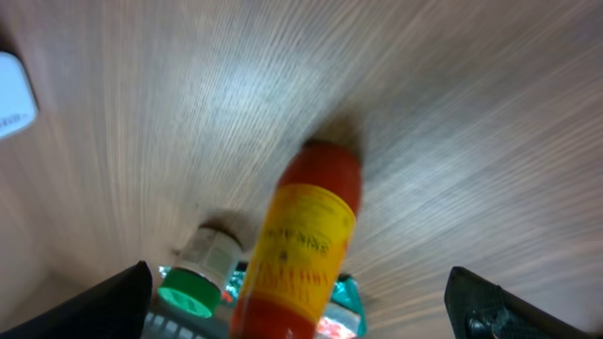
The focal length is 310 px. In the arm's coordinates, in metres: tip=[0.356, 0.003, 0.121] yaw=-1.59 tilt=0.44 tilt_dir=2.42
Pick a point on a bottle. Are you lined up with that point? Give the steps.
Bottle: at (306, 232)
Going straight down, the gripper lands at: (363, 78)
Error right in the image ≈ -0.014 m
Error up in the image ≈ -0.064 m
Image right, in the arm's axes = (cos(yaw), sin(yaw)) = (cos(-1.59), sin(-1.59)) = (-0.019, -1.000)
Image up, in the arm's axes = (-sin(yaw), cos(yaw)) = (1.000, -0.019)
Move = error right * image right + error up * image up = -0.014 * (-0.019, -1.000) + (-0.064) * (1.000, -0.019) = (-0.064, 0.015) m
Goal = tip + move = (0.356, 0.003) + (-0.064, 0.015) = (0.292, 0.018) m
Length of the move = sqrt((-0.064)^2 + 0.015^2) = 0.066 m
Lined up (within 0.02 m)? 0.066 >= 0.02, so no
